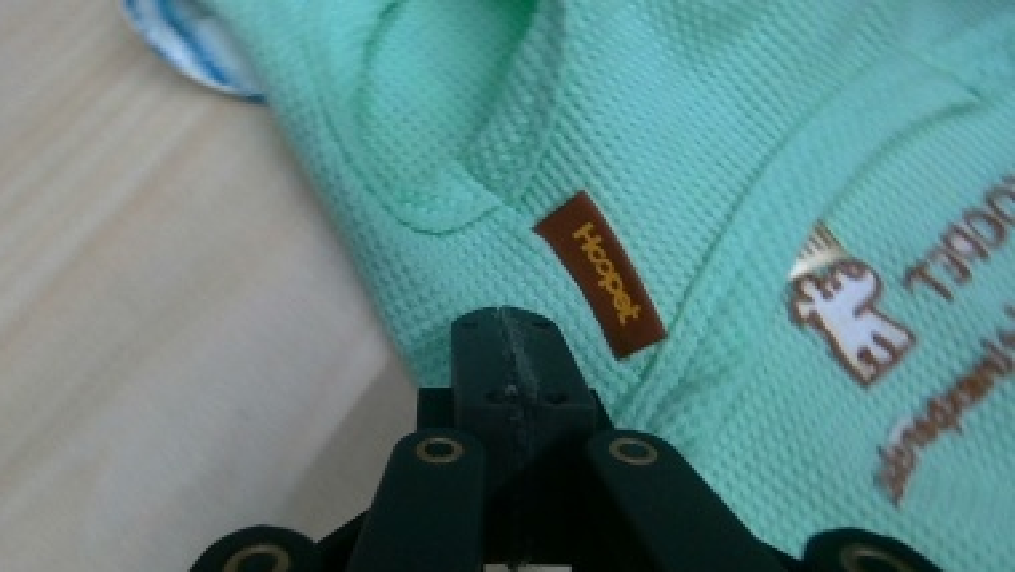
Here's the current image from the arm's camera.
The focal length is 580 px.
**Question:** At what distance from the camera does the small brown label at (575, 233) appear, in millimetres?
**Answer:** 101

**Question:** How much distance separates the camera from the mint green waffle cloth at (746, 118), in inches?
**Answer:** 4.6

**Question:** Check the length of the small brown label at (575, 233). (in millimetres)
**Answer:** 28

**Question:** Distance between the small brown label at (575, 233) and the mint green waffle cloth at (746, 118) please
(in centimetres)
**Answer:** 4.8

